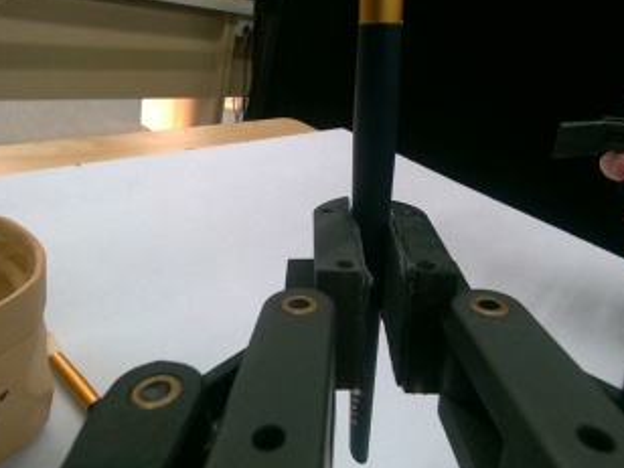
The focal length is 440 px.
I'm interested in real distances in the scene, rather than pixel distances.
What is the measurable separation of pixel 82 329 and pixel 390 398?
0.17 metres

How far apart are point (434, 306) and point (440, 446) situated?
0.17 m

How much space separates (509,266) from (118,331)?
0.33m

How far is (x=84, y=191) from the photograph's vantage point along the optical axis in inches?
13.42

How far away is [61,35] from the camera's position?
1323 millimetres

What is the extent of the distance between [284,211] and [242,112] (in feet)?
5.43

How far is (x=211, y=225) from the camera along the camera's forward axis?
13.48 inches

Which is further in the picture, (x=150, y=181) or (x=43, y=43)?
(x=43, y=43)

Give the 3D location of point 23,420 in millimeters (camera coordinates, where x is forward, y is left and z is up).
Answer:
(160, 105, -68)

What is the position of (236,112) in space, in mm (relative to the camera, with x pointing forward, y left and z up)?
(1934, 335, 537)

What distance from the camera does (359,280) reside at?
0.08 meters

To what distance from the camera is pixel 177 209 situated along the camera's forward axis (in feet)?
1.15

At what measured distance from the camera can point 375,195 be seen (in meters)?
0.09

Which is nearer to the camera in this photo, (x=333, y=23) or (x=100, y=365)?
(x=100, y=365)

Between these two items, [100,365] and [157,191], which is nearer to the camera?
[100,365]

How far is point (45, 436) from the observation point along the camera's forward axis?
0.18 m

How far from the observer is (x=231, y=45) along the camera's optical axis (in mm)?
1749

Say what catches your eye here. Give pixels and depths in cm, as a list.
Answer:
- dark brush (373, 140): 8.9 cm
